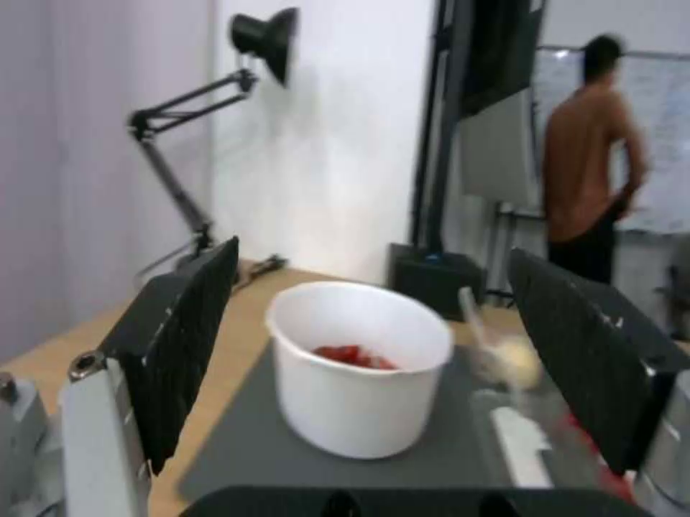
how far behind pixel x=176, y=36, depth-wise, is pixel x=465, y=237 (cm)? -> By about 226.4 cm.
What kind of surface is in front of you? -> It's a light wooden tabletop with a dark grey mat on it.
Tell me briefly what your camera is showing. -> My camera shows a white tub with red contents on a table between my gripper's fingers, with a desk lamp and a person in the room behind it.
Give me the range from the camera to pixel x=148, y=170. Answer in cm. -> Approximately 93.3 cm.
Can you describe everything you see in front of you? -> A white round container with something red inside sits on a dark grey mat on a wooden table, between the two black fingers of my gripper. A black adjustable desk lamp stands behind it on the left, and some blurry items, including something pale yellow and something red, are on the right. In the background, a person in a brownish-orange top stands near a whiteboard.
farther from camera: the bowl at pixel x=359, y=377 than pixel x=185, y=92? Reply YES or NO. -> NO.
